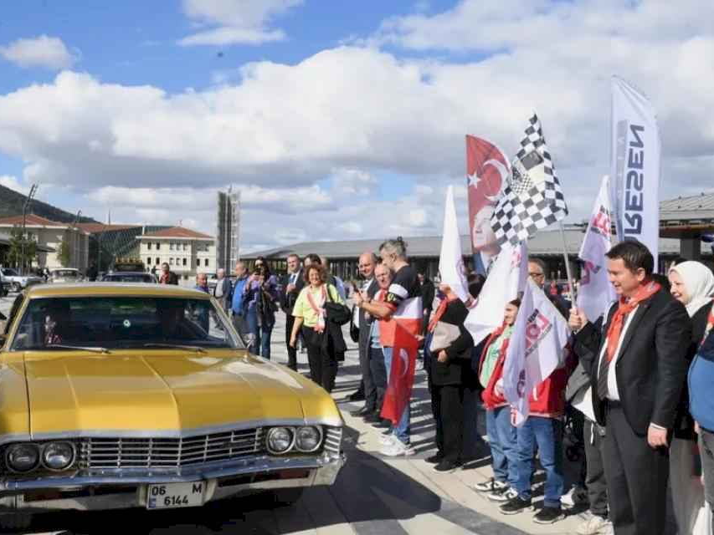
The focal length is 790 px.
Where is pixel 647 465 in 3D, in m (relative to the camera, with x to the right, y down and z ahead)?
(1.45, 0.99, 4.07)

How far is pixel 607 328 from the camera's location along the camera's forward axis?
4.50m

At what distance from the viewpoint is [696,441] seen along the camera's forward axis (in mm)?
4276

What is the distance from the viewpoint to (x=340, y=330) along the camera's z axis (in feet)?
29.6

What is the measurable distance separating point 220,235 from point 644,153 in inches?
775

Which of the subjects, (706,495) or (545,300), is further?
(545,300)

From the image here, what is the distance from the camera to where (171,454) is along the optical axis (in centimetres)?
412

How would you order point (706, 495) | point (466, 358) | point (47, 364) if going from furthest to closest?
point (466, 358)
point (47, 364)
point (706, 495)

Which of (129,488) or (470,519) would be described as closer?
(129,488)

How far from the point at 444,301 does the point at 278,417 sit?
252cm

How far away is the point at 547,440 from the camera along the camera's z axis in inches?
208

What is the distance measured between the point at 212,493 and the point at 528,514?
229cm

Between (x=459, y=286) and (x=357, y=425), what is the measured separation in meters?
2.43

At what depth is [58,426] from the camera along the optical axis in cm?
396

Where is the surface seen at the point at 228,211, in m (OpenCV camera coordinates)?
(-4.00, -1.74, 24.49)

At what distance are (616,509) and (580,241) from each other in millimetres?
26293

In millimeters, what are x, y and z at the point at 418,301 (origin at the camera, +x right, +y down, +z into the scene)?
(551, 308, 7235)

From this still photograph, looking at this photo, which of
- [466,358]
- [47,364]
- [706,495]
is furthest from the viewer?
[466,358]

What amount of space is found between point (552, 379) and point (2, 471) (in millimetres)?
3420

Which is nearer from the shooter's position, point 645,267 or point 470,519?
point 645,267

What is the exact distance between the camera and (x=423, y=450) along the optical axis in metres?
7.29

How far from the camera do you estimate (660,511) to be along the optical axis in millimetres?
4101

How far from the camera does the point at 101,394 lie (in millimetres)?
4254
